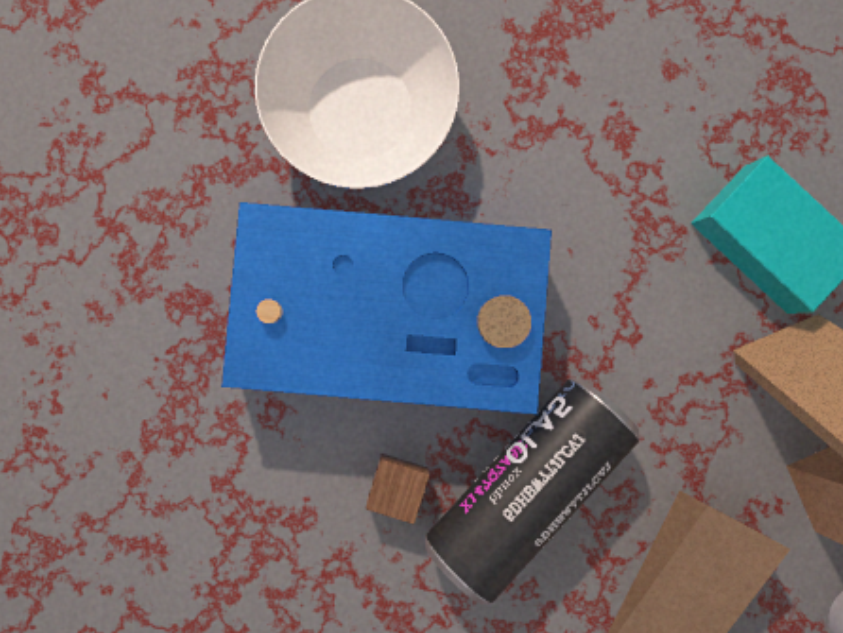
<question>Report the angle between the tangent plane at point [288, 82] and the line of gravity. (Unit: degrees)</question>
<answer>38°.</answer>
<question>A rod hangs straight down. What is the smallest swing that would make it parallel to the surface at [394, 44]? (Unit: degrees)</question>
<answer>40°.</answer>
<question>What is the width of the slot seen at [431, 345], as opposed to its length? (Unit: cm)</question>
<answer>1.0 cm.</answer>
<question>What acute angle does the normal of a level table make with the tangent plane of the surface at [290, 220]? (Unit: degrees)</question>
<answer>90°.</answer>
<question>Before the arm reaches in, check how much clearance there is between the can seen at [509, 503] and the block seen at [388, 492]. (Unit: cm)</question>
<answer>0.9 cm.</answer>
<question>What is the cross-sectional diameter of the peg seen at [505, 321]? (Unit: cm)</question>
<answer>2.9 cm.</answer>
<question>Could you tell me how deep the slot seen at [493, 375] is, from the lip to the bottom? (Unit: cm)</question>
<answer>0.8 cm.</answer>
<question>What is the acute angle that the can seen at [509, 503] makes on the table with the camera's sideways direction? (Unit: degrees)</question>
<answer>47°.</answer>
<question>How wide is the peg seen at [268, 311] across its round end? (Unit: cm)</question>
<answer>1.3 cm.</answer>
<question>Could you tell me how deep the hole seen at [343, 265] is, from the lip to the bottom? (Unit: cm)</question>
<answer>0.4 cm.</answer>
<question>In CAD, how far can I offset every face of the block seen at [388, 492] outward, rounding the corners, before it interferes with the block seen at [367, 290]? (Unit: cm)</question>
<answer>3.7 cm.</answer>
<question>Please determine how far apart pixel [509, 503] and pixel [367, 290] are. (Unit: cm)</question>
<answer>14.2 cm.</answer>
